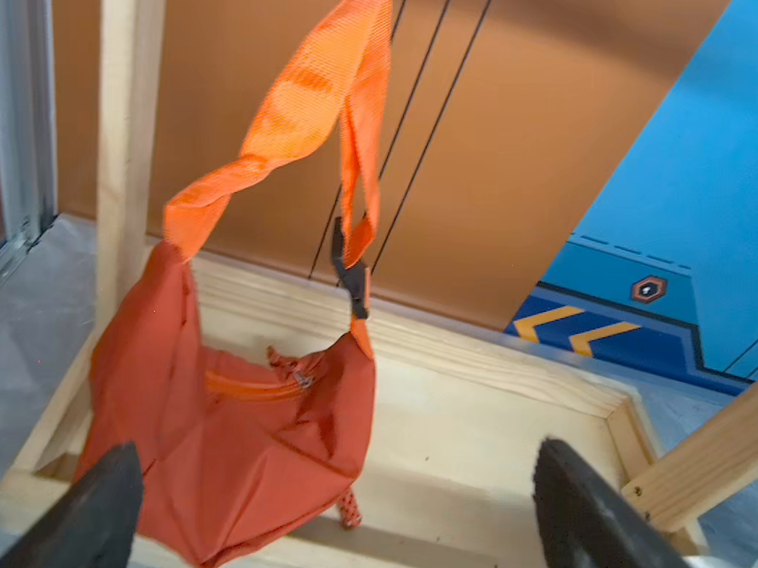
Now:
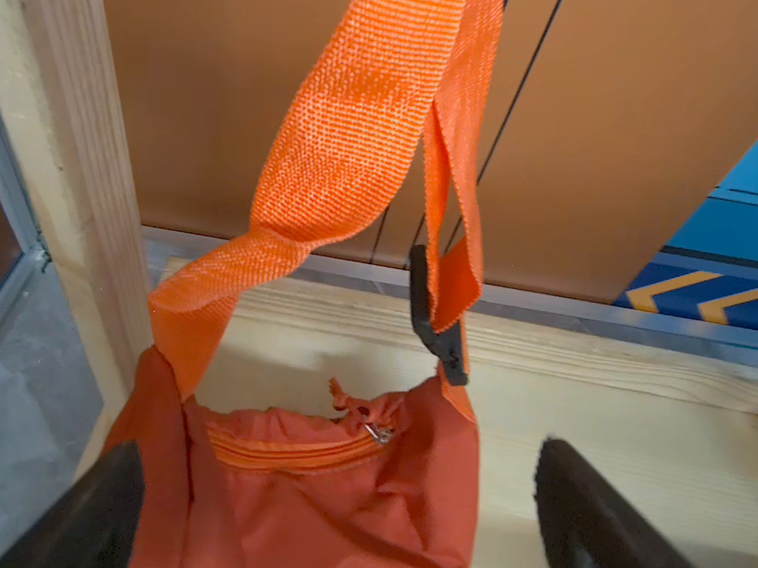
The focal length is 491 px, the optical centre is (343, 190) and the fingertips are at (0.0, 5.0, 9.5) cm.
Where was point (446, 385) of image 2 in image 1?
[353, 323]
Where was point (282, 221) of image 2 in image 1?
[260, 152]
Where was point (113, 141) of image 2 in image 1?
[150, 116]
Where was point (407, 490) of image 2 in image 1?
[319, 415]
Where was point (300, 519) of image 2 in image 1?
[239, 422]
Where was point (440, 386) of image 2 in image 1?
[350, 330]
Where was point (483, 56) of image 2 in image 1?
[379, 86]
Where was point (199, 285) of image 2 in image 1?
[209, 189]
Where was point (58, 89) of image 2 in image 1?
[138, 48]
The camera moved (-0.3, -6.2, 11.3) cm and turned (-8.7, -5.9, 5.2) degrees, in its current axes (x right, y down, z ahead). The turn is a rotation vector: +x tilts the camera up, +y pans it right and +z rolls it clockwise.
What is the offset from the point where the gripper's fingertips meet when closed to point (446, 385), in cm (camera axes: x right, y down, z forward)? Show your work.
Match in image 1: (353, 323)
Lens distortion: small
Without the rotation = (353, 323) rotated by (8.7, 5.9, -5.2) degrees = (411, 243)
Disparity in y = 243 - 385 = -142 px
Pixels from centre = 243 - 190 = 53 px
Depth = (focal length · move down - pixels from centre · move ahead) / disparity = (491 · (-6.2) - 53 · 11.3) / (-142) = (-3044.2 - 598.9) / (-142) = -3643.1 / (-142) = 25.7 cm
Right of the camera ≈ 5.4 cm
Down from the camera ≈ 9.5 cm
From the fingertips = (right, down, depth) - fingertips = (5.4, 9.5, 25.7) - (0.0, 5.0, 9.5) = (5.4, 4.5, 16.2) cm
Between the fingers? no
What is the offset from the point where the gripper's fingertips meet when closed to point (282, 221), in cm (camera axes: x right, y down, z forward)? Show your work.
Match in image 1: (260, 152)
Lens distortion: small
Without the rotation = (260, 152) rotated by (8.7, 5.9, -5.2) degrees = (304, 82)
Disparity in y = 82 - 221 = -139 px
Pixels from centre = 82 - 190 = -108 px
Depth = (focal length · move down - pixels from centre · move ahead) / disparity = (491 · (-6.2) - (-108) · 11.3) / (-139) = (-3044.2 - (-1220.4)) / (-139) = -1823.8 / (-139) = 13.1 cm
Right of the camera = (x - centre x) · depth / focal length = (282 - 343) · 13.1 / 491 = -1.6 cm
Down from the camera = (y - centre y) · depth / focal length = (221 - 190) · 13.1 / 491 = 0.8 cm
From the fingertips = (right, down, depth) - fingertips = (-1.6, 0.8, 13.1) - (0.0, 5.0, 9.5) = (-1.6, -4.2, 3.6) cm
Between the fingers? no
